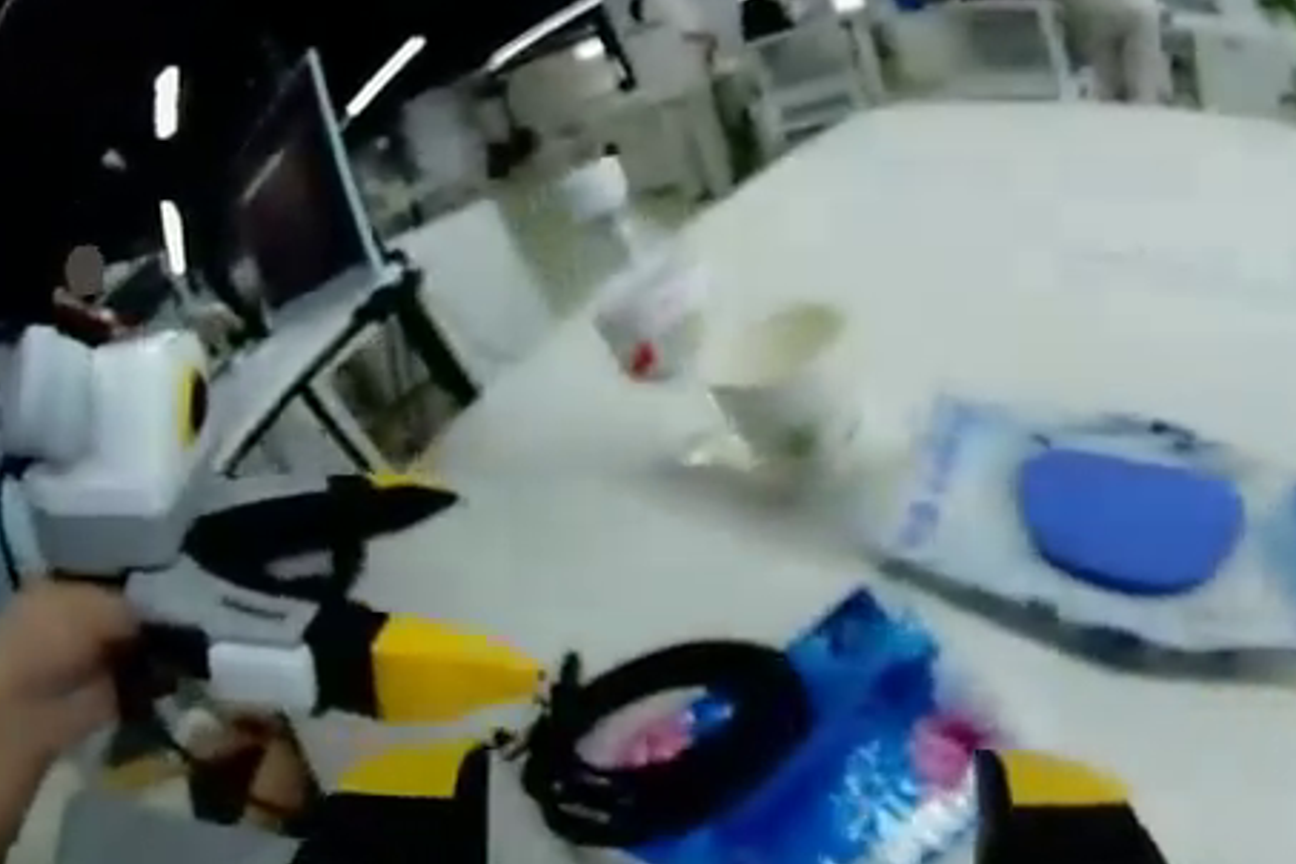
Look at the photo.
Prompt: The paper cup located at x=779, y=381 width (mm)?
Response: Maybe 55 millimeters.

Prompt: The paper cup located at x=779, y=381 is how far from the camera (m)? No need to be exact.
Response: It's 0.24 meters away.

